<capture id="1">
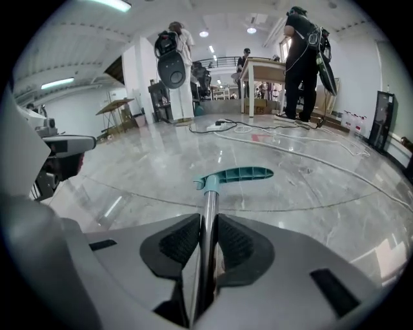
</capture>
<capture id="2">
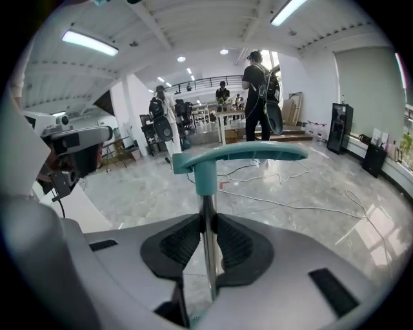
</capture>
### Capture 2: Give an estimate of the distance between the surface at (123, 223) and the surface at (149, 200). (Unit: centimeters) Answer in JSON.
{"result_cm": 38.7}

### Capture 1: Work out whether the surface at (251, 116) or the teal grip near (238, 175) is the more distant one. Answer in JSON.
{"result": "surface at (251, 116)"}

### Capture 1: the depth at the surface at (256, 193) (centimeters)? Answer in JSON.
{"result_cm": 18.2}

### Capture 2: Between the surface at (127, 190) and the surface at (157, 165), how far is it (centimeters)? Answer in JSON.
{"result_cm": 81.6}

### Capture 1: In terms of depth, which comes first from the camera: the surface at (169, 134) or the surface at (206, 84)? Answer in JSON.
{"result": "surface at (169, 134)"}

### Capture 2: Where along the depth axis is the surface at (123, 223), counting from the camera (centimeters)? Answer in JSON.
{"result_cm": 72.4}

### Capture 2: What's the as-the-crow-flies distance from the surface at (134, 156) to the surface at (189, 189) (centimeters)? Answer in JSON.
{"result_cm": 260.6}

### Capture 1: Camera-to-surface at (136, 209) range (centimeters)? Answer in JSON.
{"result_cm": 16.8}

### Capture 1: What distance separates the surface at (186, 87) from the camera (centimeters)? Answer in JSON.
{"result_cm": 104.8}

